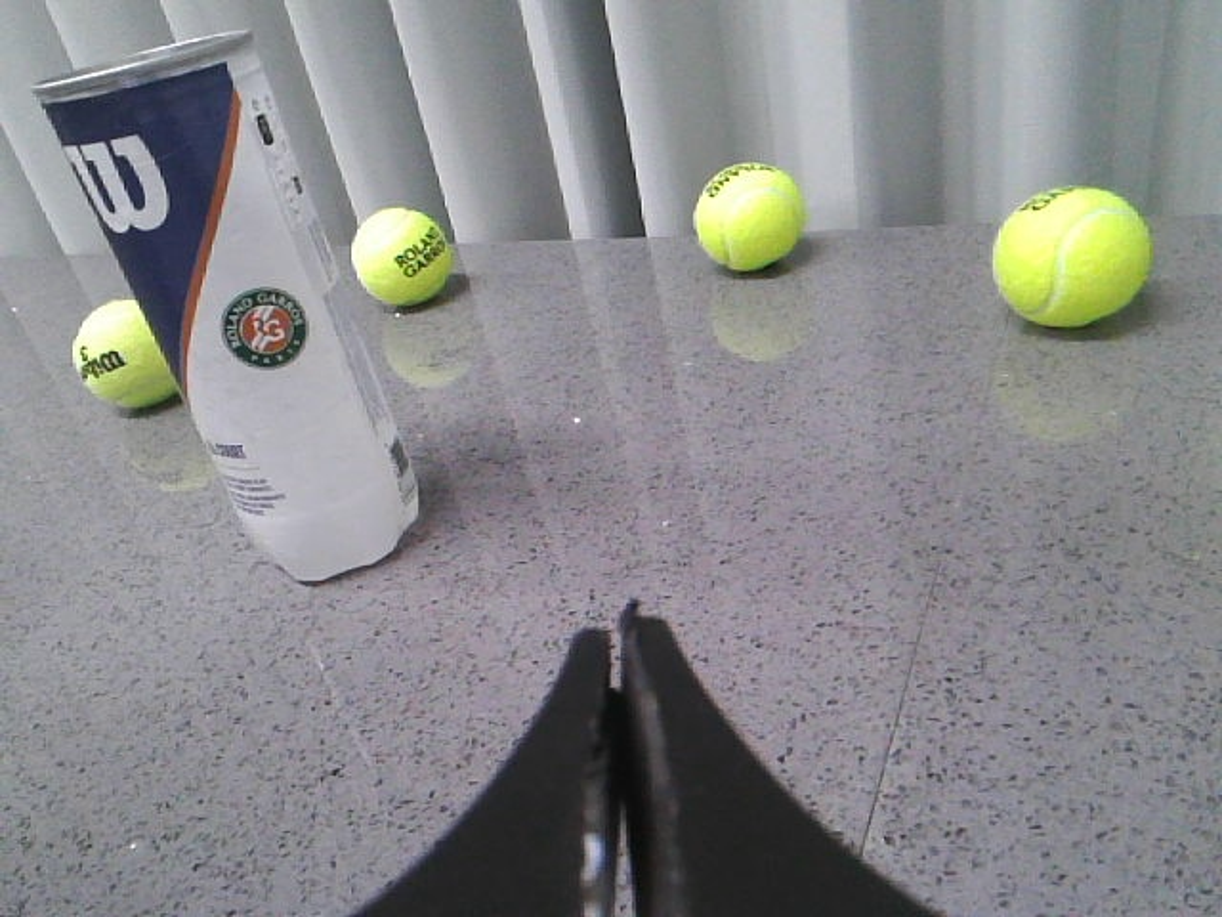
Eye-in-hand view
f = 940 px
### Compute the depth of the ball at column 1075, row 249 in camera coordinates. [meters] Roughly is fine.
Maybe 0.43 m.

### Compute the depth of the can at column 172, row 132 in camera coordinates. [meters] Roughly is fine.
Maybe 0.30 m.

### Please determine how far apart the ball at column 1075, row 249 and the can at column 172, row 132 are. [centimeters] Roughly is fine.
Roughly 37 cm in a straight line.

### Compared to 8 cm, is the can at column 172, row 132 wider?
no

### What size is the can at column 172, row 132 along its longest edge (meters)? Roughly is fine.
My estimate is 0.21 m.

